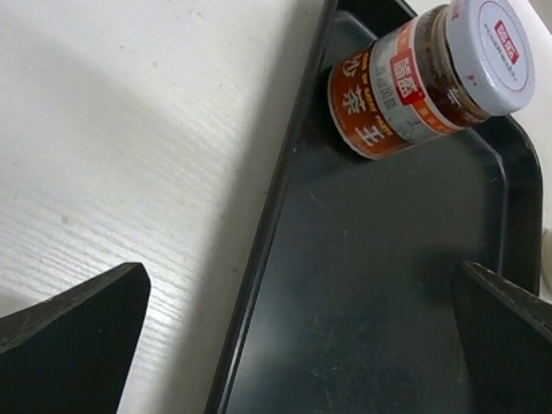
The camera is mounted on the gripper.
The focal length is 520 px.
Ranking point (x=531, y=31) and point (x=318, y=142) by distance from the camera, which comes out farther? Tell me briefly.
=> Farther: point (x=531, y=31)
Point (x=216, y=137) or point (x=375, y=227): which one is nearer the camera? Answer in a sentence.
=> The nearer one is point (x=216, y=137).
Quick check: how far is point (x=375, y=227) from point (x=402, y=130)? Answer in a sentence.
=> My estimate is 6.3 centimeters.
